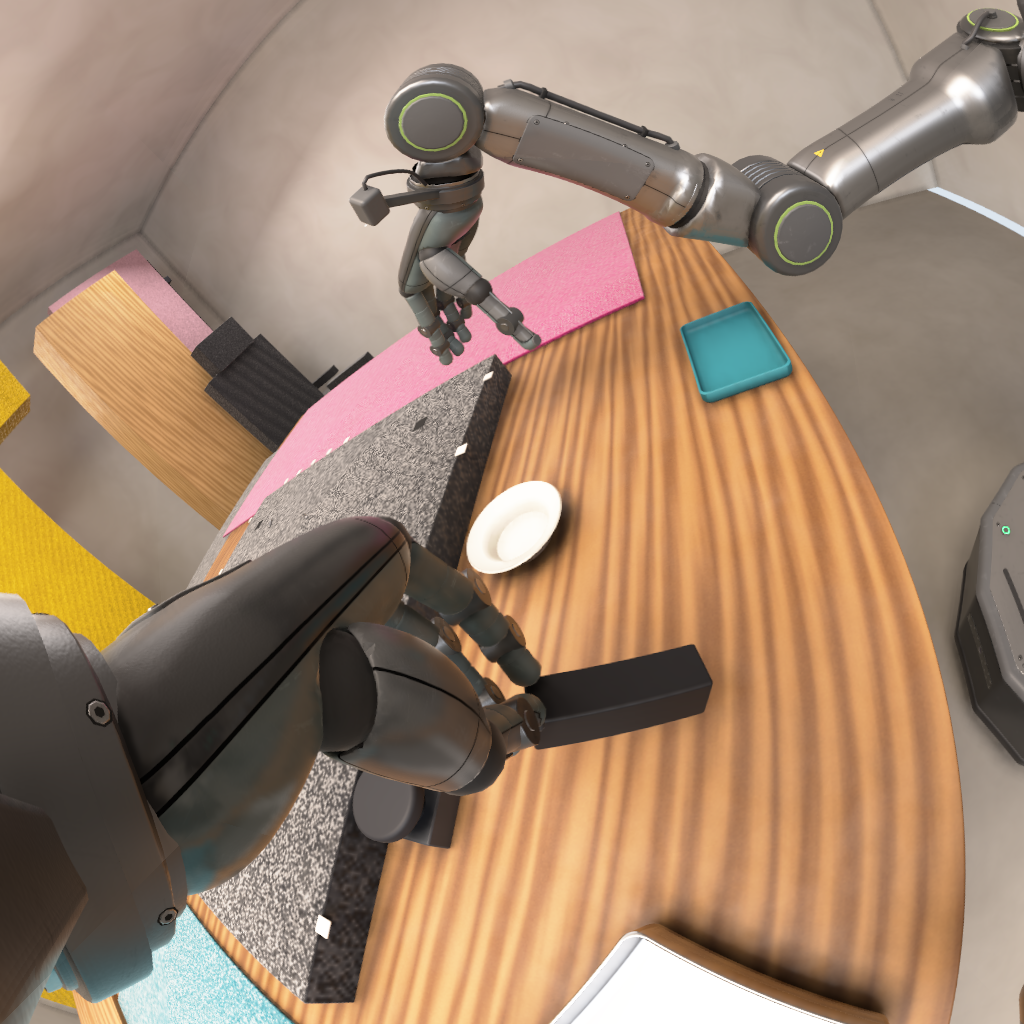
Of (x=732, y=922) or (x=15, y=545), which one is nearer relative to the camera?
(x=732, y=922)

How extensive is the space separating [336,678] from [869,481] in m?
0.349

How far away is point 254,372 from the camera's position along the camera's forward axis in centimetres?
206.4

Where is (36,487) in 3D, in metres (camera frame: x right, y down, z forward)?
(-2.760, -0.142, 1.570)

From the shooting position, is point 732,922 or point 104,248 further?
point 104,248

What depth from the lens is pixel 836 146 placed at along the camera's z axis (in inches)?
9.55

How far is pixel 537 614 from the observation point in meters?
0.376

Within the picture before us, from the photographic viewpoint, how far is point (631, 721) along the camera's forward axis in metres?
0.197

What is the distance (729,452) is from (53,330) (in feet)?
8.411

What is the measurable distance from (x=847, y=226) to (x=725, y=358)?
2.424 metres

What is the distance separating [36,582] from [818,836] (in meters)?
2.146

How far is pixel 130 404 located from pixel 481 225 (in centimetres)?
213.6

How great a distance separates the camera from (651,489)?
0.390 metres

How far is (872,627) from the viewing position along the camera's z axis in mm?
204

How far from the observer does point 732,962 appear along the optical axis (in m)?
0.125

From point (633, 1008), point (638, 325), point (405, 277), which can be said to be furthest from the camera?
point (638, 325)

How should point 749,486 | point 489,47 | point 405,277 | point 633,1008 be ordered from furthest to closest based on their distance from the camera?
point 489,47 → point 405,277 → point 749,486 → point 633,1008

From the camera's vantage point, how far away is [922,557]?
726 millimetres

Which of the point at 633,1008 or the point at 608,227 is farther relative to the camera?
the point at 608,227

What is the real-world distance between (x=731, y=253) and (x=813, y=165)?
2404mm

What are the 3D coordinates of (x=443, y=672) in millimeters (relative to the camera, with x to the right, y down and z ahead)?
(-15, 36, 95)

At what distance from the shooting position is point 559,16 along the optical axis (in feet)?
4.175

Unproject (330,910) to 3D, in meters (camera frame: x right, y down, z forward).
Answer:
(-0.137, 0.301, 0.227)
